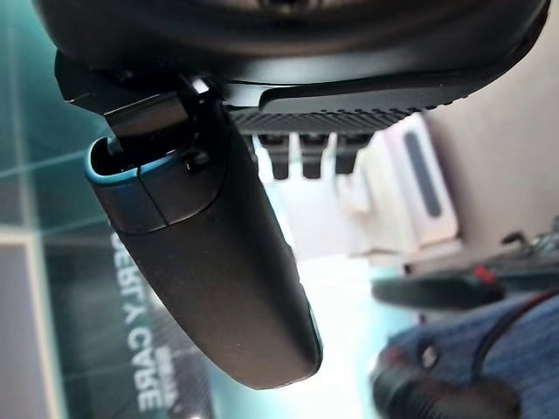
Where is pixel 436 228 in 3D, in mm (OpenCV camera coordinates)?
(412, 25, 698)

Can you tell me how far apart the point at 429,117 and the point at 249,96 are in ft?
2.78

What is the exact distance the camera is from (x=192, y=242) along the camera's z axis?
64 millimetres

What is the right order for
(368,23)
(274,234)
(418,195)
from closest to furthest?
(368,23)
(274,234)
(418,195)

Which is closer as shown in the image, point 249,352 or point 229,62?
point 229,62

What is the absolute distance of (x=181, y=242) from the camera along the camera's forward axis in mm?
64

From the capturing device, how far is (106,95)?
0.179 ft

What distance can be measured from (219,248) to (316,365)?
0.06 metres

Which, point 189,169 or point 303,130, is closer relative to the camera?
point 189,169

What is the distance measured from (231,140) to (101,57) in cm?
2.9

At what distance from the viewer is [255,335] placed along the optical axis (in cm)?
8.1

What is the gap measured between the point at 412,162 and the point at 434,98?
29.91 inches

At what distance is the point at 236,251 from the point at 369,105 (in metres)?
0.05

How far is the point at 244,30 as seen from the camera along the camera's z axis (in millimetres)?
47

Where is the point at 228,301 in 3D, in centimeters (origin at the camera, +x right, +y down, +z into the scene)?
(-1.4, 2.3, 7.4)

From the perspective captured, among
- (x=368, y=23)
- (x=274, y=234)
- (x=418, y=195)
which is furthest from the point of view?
(x=418, y=195)

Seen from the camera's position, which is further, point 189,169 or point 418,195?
point 418,195

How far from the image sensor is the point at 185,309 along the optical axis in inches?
2.90

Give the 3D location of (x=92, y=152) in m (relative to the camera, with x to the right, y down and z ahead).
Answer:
(-0.045, -0.016, 0.064)

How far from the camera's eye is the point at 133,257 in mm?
67

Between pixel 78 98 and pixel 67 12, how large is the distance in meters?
0.01

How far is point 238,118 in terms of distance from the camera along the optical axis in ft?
0.24

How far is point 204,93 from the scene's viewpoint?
2.39 inches
